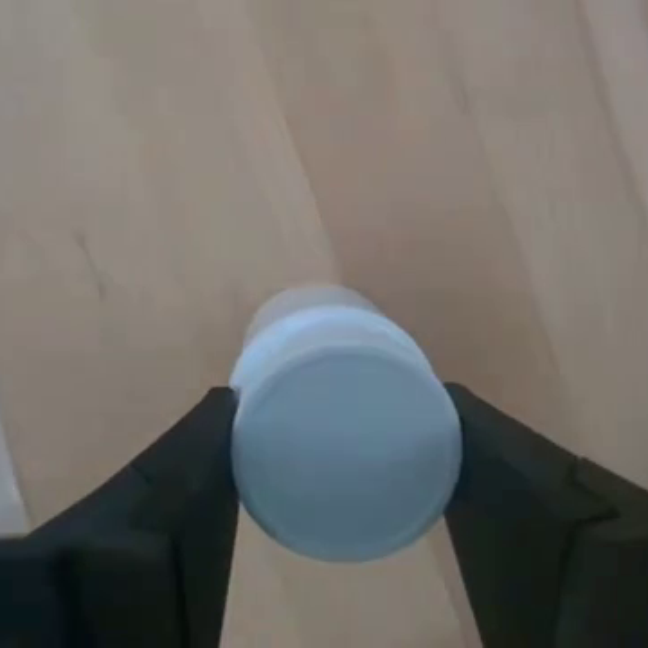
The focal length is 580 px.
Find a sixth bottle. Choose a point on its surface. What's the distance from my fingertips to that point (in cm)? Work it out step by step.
Where the fingertips would meet: pixel (327, 422), depth ≈ 10.9 cm
Sixth bottle: pixel (339, 441), depth ≈ 8.7 cm
Forward = object depth - fingertip depth = 8.7 - 10.9 = -2.2 cm
Right of the fingertips ≈ 0.0 cm
Down from the fingertips ≈ -0.1 cm
Distance = sqrt(forward^2 + right^2 + down^2) = sqrt((-2.2)^2 + 0.0^2 + (-0.1)^2) = 2.2 cm
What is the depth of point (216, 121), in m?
0.170
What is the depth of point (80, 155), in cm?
18.2
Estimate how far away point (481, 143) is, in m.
0.154
